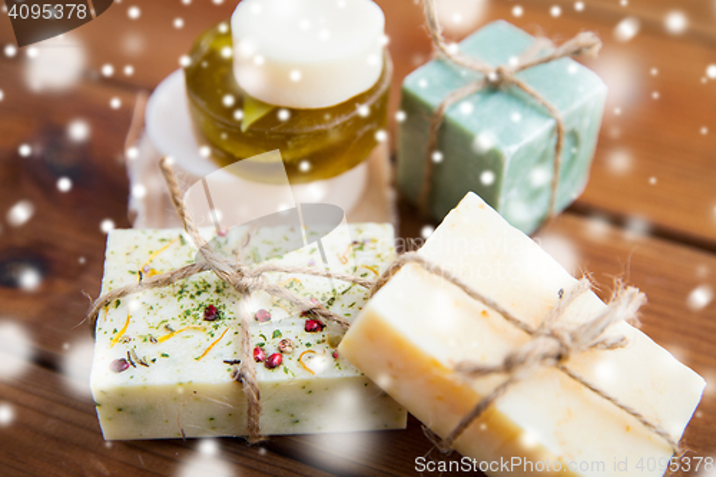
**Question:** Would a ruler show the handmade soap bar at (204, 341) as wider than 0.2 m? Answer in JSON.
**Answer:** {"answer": false}

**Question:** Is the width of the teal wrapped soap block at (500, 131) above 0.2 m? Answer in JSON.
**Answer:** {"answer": false}

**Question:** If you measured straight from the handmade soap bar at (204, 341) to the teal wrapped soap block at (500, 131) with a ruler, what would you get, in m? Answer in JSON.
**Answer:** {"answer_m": 0.117}

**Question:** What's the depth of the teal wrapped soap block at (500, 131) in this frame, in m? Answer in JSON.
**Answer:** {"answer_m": 0.338}

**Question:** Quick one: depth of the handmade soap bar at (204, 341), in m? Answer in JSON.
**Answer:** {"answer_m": 0.304}

